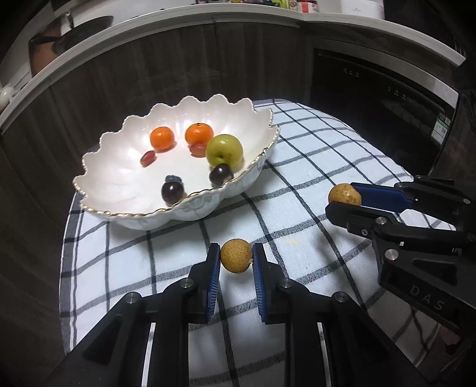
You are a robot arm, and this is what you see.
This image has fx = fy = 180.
For my lab report, what is the width of the apple located at <223, 148>, in inches? No need to be exact.

Just about 2 in.

Which of the checked cloth located at <108, 260> and the small brown speckled fruit located at <235, 254> is at the greater distance from the camera?

That would be the checked cloth.

Find the depth of the apple located at <223, 148>. Use inches. No need to be exact.

It's about 8 in away.

